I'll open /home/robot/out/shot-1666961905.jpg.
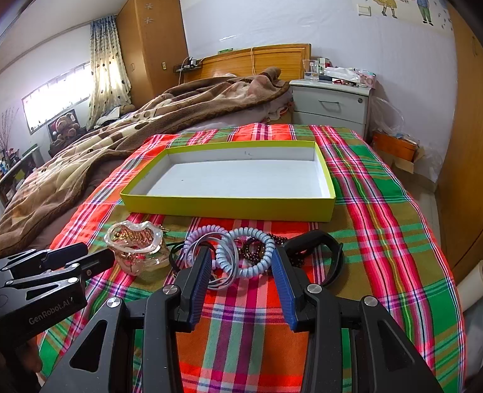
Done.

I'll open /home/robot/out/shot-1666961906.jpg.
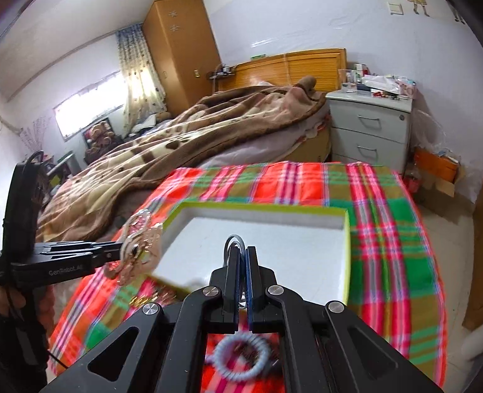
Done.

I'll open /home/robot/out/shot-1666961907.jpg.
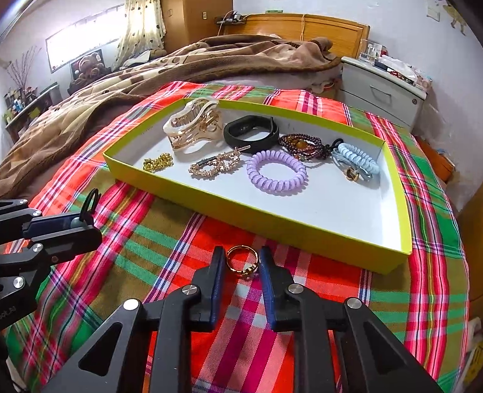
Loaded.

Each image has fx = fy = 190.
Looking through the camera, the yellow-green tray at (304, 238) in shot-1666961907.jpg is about 11 centimeters away.
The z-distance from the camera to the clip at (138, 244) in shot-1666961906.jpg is 17 centimeters.
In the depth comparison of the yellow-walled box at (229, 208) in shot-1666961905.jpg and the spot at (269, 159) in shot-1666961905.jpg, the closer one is the yellow-walled box at (229, 208) in shot-1666961905.jpg.
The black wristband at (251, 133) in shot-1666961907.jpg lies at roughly 23 centimeters from the camera.
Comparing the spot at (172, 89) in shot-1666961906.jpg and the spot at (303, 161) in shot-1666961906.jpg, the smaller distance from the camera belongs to the spot at (303, 161) in shot-1666961906.jpg.
